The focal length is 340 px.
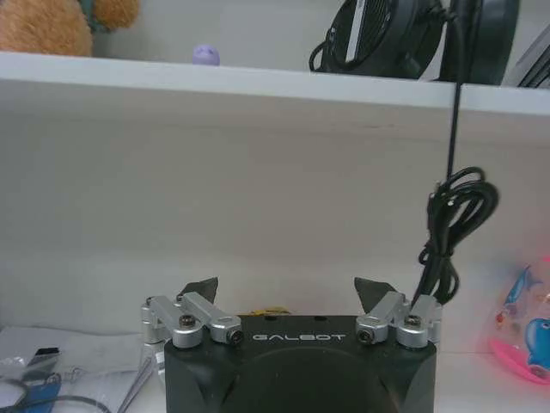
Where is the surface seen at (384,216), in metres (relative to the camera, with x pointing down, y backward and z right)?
(0.010, -0.497, 0.167)

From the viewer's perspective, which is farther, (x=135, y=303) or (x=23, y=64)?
(x=135, y=303)

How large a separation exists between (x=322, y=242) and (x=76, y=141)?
376 mm

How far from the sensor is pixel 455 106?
0.244 m

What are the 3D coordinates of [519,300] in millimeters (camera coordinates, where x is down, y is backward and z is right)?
(137, -500, 372)

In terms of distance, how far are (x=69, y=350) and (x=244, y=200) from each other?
314 millimetres

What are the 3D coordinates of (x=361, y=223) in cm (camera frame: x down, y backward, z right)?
(2.0, -49.8, 13.3)

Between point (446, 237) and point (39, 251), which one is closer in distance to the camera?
point (446, 237)

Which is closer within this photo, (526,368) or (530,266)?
(526,368)

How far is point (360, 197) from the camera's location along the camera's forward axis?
491 mm

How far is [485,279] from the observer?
0.519 m

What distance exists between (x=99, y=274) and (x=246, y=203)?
0.799 feet

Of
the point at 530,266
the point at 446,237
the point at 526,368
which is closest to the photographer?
the point at 446,237

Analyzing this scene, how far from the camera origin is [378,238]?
502 mm

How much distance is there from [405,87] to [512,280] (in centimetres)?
44.1

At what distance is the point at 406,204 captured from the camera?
1.623 feet

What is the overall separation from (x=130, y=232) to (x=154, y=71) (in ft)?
1.014

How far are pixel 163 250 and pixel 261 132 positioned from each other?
0.727 ft

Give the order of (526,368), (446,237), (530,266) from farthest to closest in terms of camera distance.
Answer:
(530,266) → (526,368) → (446,237)

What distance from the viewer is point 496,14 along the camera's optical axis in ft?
0.815

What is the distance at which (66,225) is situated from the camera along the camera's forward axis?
48.1 cm

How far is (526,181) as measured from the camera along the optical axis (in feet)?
1.614

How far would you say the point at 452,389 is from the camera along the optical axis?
448mm
